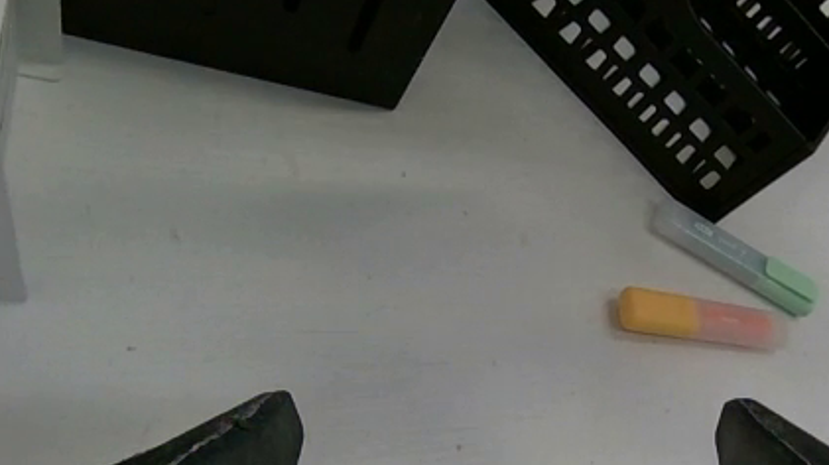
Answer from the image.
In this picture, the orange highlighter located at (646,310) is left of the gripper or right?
right

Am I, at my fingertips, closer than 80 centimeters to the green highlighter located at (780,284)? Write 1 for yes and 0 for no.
1

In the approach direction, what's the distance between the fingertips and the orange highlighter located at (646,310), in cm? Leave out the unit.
18.0

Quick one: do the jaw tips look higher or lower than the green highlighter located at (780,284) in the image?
lower

